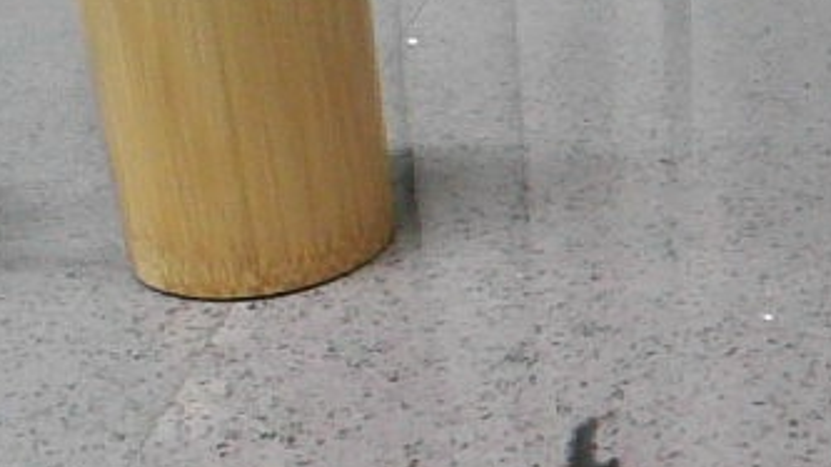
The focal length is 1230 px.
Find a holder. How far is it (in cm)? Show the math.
Location: (223, 38)
Endpoints: (88, 61), (375, 22)
Size in the image = sqrt((375 - 88)^2 + (61 - 22)^2) = 290 px
Physical size: about 7.8 cm
Distance from the camera = focal length * physical size / size in the image = 1230 * 7.8 / 290 = 33.1 cm
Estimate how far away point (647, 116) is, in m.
0.467
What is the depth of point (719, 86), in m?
0.491
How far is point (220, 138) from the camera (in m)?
0.328
